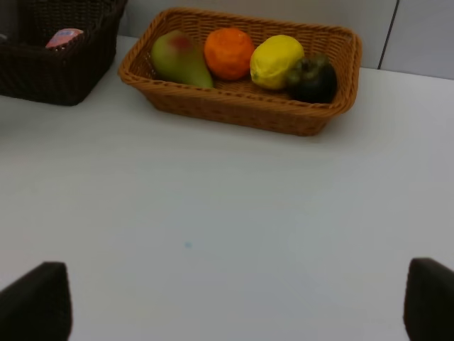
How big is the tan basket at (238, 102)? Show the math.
Physical size ≈ 29.6 cm
Edges: (125, 57), (357, 85)
Apparent size = √((357 - 125)² + (85 - 57)²) = 234 px
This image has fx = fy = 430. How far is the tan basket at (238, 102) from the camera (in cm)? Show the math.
Distance = focal length × physical size / apparent size = 430 × 29.6 / 234 = 54.4 cm
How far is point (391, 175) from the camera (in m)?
0.515
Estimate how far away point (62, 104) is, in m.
0.586
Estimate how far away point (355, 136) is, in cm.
55.8
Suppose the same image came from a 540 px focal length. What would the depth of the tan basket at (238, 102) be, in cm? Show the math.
Distance = focal length × physical size / apparent size = 540 × 29.6 / 234 = 68.3 cm
